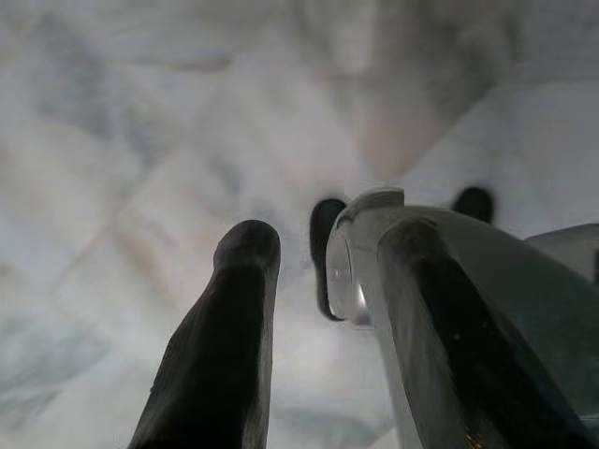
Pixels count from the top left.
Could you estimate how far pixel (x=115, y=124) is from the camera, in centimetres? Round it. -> 54 centimetres
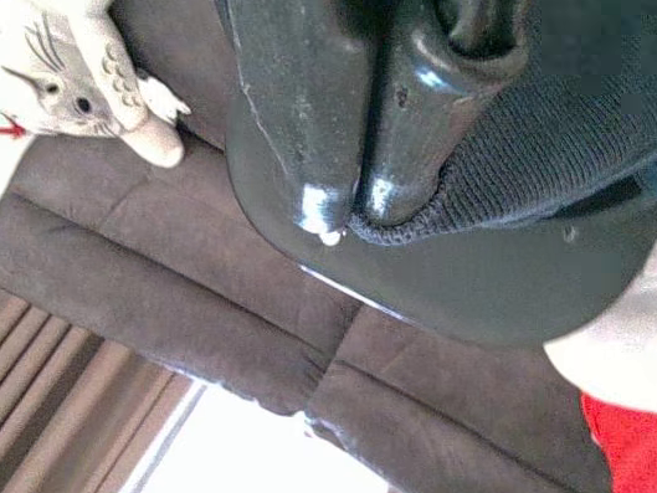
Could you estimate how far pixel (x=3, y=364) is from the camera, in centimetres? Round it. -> 93 centimetres
